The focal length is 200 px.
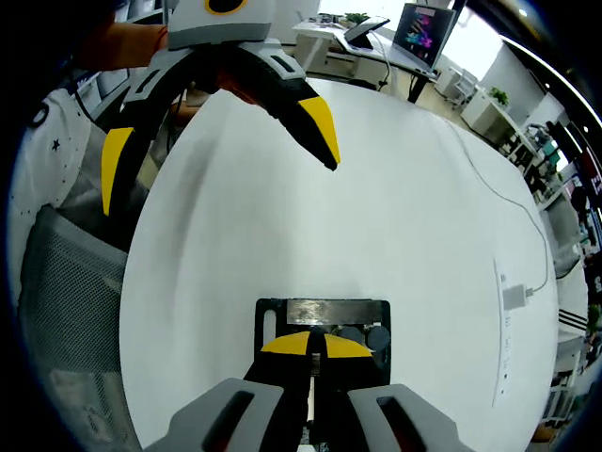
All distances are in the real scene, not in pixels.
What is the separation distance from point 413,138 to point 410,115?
0.115m

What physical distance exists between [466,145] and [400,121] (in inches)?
9.57

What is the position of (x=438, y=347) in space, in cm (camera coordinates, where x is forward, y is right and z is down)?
(18.4, 16.0, 13.5)

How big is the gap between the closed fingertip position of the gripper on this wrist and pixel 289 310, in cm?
2.8

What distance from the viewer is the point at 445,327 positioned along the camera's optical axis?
0.195 meters

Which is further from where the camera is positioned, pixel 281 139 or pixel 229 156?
pixel 281 139

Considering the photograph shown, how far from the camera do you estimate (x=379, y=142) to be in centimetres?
30.1

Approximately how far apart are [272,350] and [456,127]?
0.695 metres

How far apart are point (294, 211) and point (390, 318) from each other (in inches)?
6.27

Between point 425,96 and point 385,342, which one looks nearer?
point 385,342

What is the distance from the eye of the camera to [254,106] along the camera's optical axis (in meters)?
0.299

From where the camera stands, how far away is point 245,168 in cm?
24.1

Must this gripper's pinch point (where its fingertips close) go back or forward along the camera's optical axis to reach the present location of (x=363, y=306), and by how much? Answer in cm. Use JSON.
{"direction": "forward", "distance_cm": 2.7}

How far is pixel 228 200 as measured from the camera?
220 mm

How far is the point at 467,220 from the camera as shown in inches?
10.57

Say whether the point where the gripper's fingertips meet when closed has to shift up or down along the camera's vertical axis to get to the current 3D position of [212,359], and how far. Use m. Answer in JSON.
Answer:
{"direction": "down", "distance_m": 0.057}

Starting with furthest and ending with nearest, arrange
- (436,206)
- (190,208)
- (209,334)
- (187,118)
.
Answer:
1. (187,118)
2. (436,206)
3. (190,208)
4. (209,334)

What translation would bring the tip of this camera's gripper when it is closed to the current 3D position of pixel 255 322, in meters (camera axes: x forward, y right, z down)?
(0.046, -0.055, 0.017)

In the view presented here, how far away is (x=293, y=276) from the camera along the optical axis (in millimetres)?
197

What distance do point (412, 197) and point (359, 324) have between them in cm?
20.7

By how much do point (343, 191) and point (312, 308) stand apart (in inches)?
6.14

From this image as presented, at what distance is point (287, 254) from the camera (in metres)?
0.205

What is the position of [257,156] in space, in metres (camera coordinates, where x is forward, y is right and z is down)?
(0.251, -0.072, -0.112)

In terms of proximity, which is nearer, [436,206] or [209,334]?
[209,334]

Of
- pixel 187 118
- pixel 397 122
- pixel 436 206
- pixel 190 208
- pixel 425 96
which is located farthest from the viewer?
pixel 425 96

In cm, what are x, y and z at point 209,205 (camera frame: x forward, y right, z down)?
(21.4, -12.0, -3.9)

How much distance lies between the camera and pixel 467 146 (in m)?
0.386
